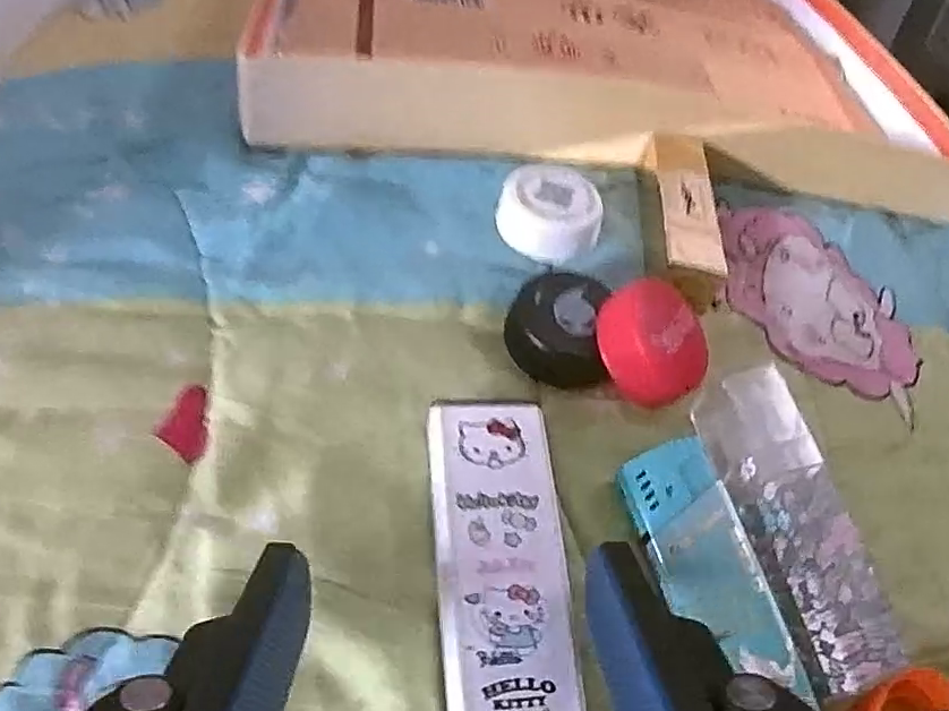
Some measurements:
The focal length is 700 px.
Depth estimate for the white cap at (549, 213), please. 18.5 cm
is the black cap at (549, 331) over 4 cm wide No
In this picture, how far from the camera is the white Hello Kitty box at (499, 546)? 13.1 cm
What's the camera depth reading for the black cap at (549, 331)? 16.2 cm
